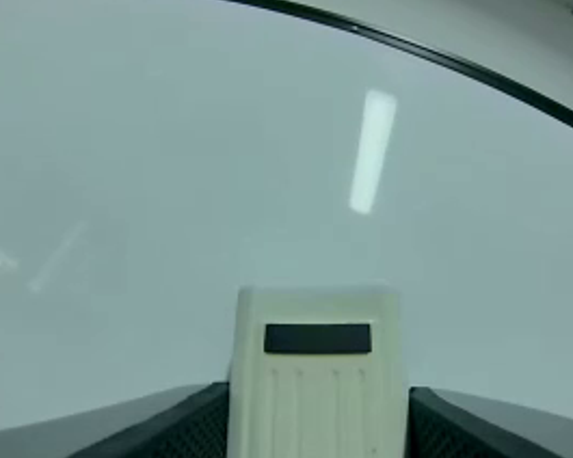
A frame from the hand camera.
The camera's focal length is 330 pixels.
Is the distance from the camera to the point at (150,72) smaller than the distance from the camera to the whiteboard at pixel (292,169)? No
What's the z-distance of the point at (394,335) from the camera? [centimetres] 9.1 centimetres
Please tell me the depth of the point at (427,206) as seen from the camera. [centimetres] 14.8 centimetres
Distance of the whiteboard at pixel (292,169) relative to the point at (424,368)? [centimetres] 10.9 centimetres
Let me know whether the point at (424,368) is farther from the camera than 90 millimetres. Yes
